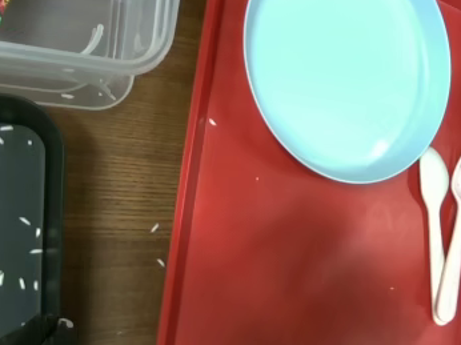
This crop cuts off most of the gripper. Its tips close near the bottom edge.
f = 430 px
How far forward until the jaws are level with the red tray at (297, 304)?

Approximately 17.8 cm

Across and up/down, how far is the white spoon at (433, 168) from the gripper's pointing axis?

13.0 cm right, 7.8 cm down

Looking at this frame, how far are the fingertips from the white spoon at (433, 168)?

Approximately 30.7 cm

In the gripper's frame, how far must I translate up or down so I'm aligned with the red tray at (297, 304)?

14.9 cm down

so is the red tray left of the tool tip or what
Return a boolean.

False

